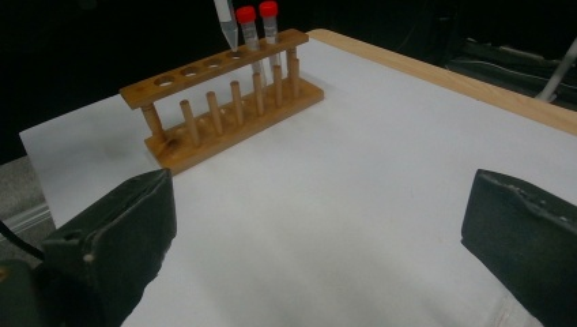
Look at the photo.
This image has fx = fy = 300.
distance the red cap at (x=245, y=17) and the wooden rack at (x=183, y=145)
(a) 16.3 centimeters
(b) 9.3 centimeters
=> a
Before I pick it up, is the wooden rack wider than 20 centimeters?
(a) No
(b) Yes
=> a
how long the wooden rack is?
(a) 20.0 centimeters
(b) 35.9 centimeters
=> a
